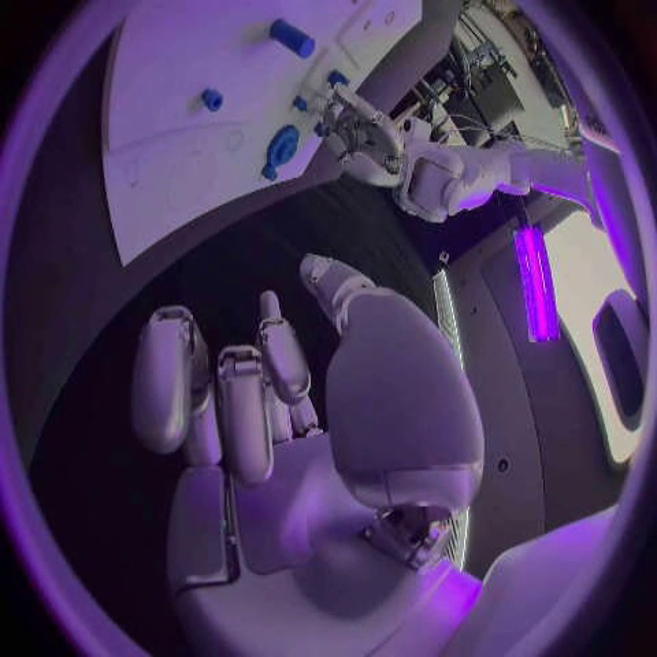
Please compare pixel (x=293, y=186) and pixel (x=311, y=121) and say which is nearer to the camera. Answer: pixel (x=311, y=121)
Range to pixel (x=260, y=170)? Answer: 10 inches
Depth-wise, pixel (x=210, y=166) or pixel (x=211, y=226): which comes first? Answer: pixel (x=210, y=166)
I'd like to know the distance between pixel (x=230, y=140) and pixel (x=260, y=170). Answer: 4 inches
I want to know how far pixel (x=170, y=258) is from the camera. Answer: 8 inches
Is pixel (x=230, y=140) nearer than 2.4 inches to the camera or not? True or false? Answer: false
